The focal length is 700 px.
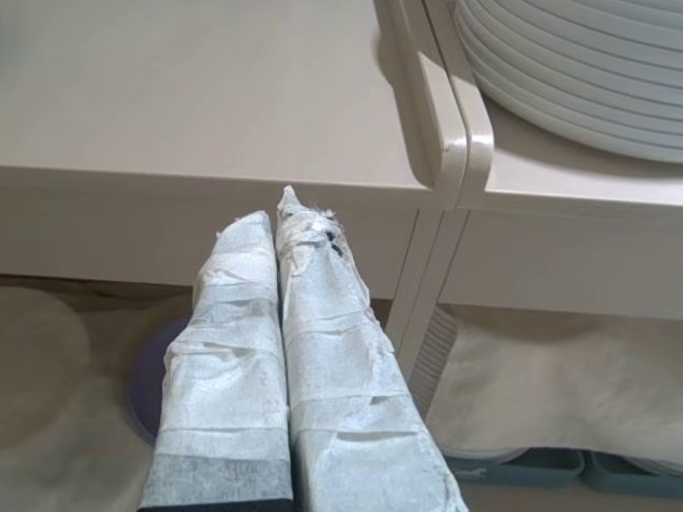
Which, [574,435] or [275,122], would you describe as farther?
[574,435]

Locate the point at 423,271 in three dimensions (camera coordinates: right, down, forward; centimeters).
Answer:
(4.9, 1.0, 44.5)

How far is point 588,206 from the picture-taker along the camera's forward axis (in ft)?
1.365

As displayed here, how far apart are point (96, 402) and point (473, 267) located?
1.548ft

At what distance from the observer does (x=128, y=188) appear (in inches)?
15.09

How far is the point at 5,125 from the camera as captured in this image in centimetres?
39.4

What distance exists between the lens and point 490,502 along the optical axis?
2.638ft

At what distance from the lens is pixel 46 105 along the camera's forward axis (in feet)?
1.360

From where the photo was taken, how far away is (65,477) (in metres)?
0.683

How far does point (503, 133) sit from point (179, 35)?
0.785ft

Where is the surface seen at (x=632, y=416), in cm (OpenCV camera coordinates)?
(27.8, 15.7, 72.9)

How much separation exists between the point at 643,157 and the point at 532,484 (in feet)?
1.629

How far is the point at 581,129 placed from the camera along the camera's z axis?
431 mm

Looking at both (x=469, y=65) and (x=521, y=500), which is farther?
(x=521, y=500)

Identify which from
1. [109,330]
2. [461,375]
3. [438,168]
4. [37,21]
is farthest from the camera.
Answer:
[109,330]

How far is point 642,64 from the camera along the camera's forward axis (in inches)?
15.71

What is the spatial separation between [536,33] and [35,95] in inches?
12.03

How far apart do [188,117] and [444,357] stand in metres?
0.300

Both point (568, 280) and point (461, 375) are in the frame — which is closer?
point (568, 280)

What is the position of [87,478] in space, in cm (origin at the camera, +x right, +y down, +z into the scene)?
(-26.4, 23.3, 68.5)

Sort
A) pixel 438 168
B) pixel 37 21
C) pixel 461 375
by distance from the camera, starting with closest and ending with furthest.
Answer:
1. pixel 438 168
2. pixel 37 21
3. pixel 461 375

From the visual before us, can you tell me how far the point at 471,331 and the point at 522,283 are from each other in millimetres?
175

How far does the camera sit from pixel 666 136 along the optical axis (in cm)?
42.5
